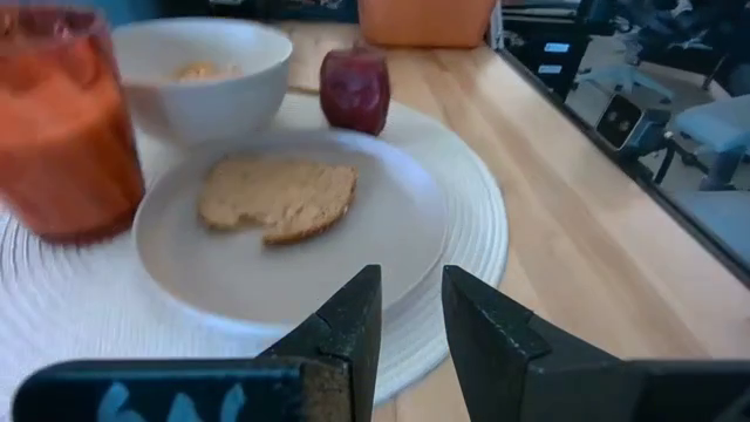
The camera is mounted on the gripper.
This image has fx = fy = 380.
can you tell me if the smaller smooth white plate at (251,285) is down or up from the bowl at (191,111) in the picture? down
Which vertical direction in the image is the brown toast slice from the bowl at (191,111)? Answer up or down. down
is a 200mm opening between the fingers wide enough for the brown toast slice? Yep.
